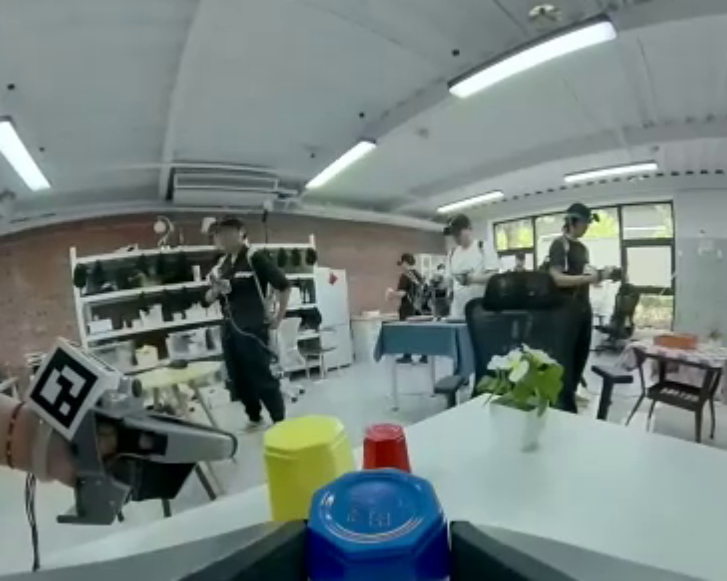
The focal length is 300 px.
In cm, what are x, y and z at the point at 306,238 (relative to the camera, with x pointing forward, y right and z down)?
(479.3, -87.3, -81.6)

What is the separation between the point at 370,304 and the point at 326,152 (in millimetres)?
2528

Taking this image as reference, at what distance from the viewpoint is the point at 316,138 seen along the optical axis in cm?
341.4

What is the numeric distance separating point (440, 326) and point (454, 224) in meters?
0.980

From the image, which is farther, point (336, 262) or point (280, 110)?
point (336, 262)

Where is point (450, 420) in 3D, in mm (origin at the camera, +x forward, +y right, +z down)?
(496, 159, 229)

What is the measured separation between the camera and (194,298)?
344.4 cm

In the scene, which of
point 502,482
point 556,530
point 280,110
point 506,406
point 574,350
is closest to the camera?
point 556,530

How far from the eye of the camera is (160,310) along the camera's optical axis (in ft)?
10.488

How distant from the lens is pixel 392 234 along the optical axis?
18.895 feet

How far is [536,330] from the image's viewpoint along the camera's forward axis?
47.55 inches

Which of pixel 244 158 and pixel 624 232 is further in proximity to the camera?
pixel 624 232

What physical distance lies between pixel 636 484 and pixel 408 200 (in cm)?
527.2

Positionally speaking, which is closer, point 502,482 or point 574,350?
point 502,482

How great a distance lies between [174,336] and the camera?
316.6 cm

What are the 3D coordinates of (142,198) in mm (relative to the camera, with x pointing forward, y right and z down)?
(3598, -2837, -1339)

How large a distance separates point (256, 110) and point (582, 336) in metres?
3.128

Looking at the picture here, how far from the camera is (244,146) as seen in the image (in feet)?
10.965

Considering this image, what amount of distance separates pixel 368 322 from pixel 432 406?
253.0 centimetres

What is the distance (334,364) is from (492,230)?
404.5 centimetres

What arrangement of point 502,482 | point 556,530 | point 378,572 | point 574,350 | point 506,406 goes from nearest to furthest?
point 378,572, point 556,530, point 502,482, point 506,406, point 574,350

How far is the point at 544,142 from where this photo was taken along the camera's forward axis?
3389 mm

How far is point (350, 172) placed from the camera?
4334 mm
